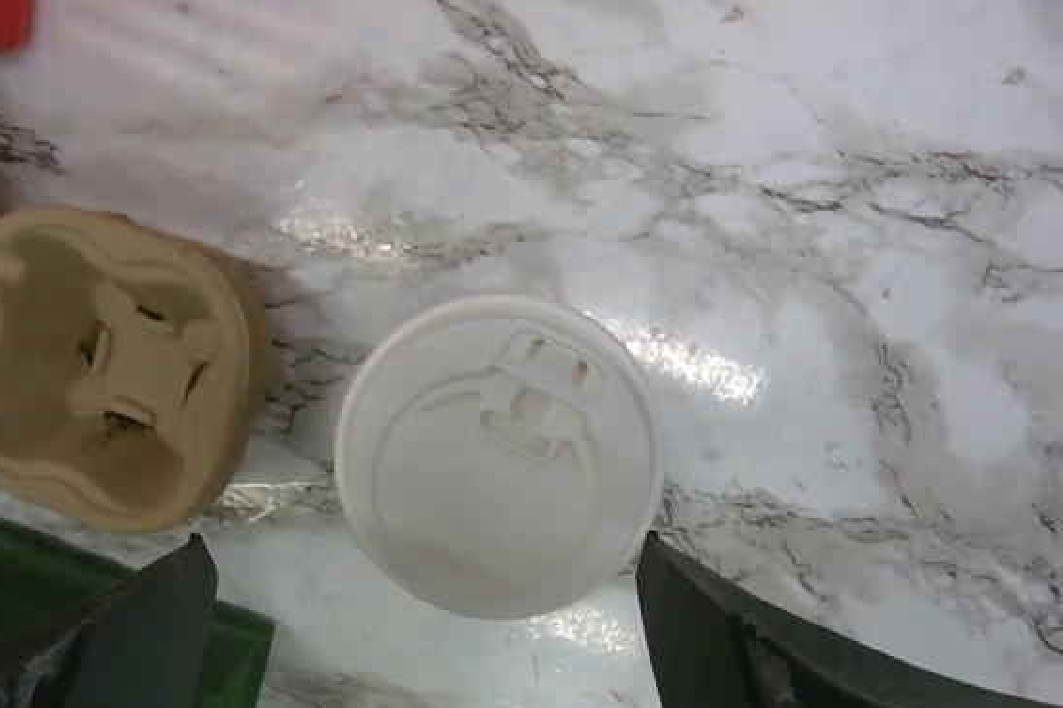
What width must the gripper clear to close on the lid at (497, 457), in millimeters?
85 mm
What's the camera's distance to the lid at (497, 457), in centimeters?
19.3 cm
